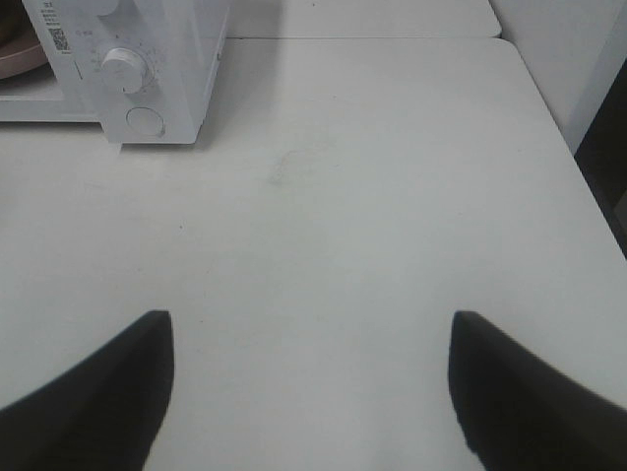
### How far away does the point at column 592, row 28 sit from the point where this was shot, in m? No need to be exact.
0.50 meters

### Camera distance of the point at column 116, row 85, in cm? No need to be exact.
44 centimeters

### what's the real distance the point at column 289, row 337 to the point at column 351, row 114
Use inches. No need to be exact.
12 inches

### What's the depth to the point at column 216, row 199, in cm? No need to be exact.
49 centimeters

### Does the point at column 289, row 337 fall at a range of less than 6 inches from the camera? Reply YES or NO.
NO

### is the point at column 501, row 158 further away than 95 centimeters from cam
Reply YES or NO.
NO

